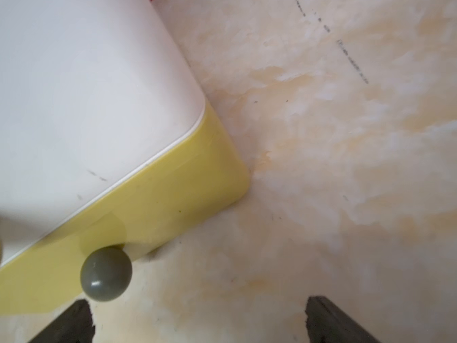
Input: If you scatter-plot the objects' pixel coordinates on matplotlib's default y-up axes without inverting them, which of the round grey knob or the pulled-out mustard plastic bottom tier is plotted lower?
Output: the pulled-out mustard plastic bottom tier
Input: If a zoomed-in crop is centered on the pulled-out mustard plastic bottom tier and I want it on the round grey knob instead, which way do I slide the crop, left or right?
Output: left
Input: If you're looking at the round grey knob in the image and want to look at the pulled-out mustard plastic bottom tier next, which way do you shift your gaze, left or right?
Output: right
